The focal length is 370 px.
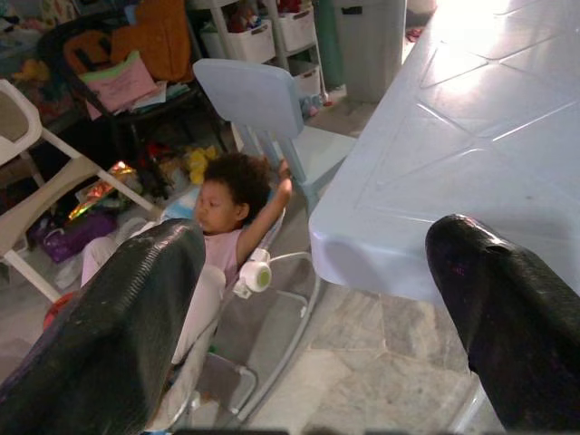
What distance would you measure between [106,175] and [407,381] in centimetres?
113.6

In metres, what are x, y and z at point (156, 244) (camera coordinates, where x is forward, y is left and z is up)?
(0.078, 0.029, -0.006)

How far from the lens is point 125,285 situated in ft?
0.214

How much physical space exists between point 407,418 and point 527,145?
2.442ft

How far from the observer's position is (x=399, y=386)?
0.850 metres

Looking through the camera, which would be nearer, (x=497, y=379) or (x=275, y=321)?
(x=497, y=379)

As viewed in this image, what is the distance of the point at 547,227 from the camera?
0.184 meters

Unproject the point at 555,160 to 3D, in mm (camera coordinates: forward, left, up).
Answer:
(236, -170, 37)

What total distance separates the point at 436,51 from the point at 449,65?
53 millimetres

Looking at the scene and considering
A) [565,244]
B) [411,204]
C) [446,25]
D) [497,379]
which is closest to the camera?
[497,379]

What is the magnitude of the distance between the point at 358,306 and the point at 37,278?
3.078 feet

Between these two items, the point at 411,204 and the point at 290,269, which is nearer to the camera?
the point at 411,204

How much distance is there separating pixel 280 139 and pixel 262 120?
6.5 centimetres

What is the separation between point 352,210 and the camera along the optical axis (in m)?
0.237

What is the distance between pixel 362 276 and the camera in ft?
0.735

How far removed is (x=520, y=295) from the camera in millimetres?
66

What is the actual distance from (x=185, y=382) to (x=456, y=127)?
673 millimetres

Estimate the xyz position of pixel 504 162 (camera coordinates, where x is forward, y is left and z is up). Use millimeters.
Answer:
(245, -142, 37)

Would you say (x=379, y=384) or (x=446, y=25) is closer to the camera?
(x=446, y=25)

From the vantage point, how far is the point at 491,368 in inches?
2.94

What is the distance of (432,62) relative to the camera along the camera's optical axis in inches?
15.85

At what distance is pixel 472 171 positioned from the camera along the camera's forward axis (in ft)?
0.798

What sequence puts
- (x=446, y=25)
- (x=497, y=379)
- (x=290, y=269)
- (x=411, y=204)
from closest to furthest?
(x=497, y=379) < (x=411, y=204) < (x=446, y=25) < (x=290, y=269)
